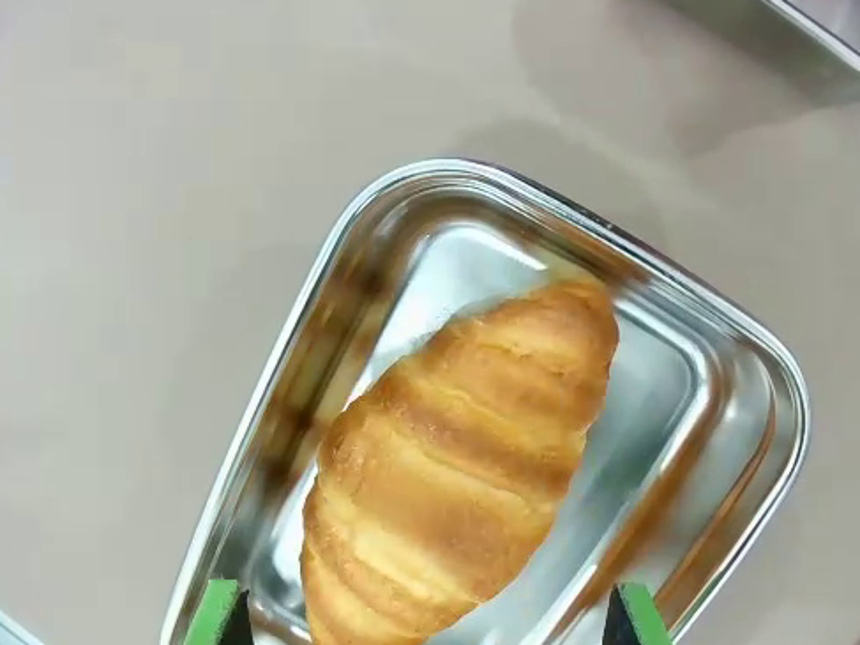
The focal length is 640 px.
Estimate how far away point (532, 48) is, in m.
0.172
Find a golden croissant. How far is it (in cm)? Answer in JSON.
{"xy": [452, 462], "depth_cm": 16.6}
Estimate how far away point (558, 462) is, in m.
0.172
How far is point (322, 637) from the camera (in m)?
0.194
